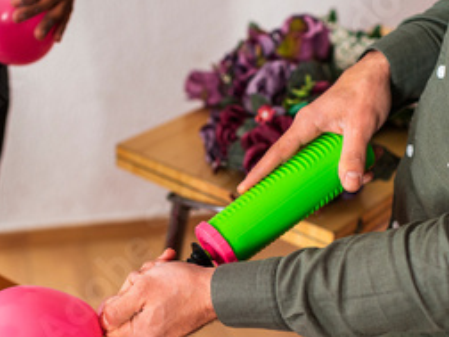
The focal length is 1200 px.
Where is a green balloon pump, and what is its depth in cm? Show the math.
Pixel: (273, 204)
Endpoints: (191, 263), (369, 145)
Size in the image = sqrt((369 - 191)^2 + (263 - 145)^2) = 214 px
Actual size ≈ 27.5 cm
Depth = focal length * actual size / size in the image = 1200 * 27.5 / 214 = 154.2 cm
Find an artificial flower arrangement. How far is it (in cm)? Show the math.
Pixel: (269, 84)
Endpoints: (202, 139), (378, 27)
Size in the image = sqrt((378 - 202)^2 + (139 - 27)^2) = 209 px
Actual size ≈ 38.7 cm
Depth = focal length * actual size / size in the image = 1200 * 38.7 / 209 = 222.2 cm
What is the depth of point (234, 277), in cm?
144.7
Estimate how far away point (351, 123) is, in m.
1.595
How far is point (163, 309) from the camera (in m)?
1.471
